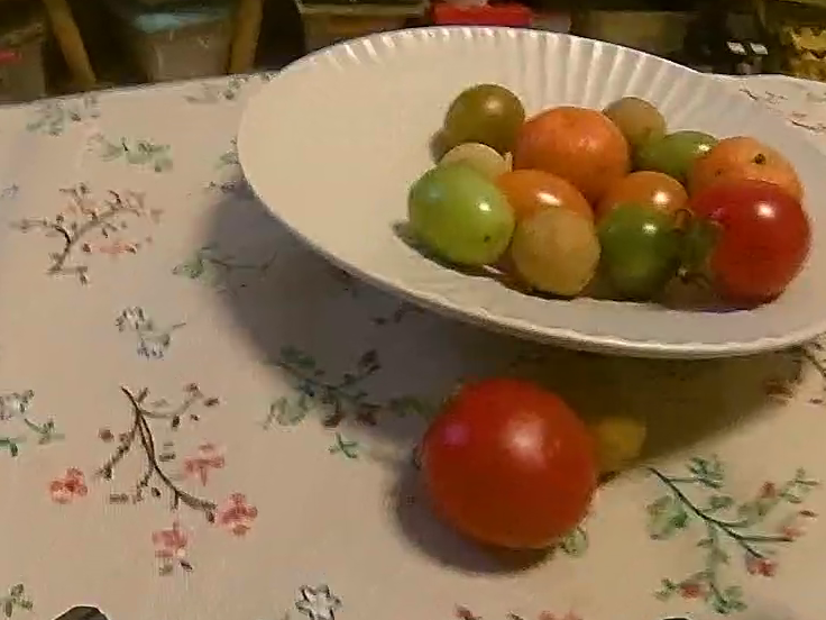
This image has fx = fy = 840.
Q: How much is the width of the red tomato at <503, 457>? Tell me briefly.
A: The red tomato at <503, 457> is approximately 0.038 metres in width.
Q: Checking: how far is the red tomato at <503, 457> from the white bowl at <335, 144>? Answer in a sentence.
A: A string stretched from the red tomato at <503, 457> to the white bowl at <335, 144> would measure 0.143 metres.
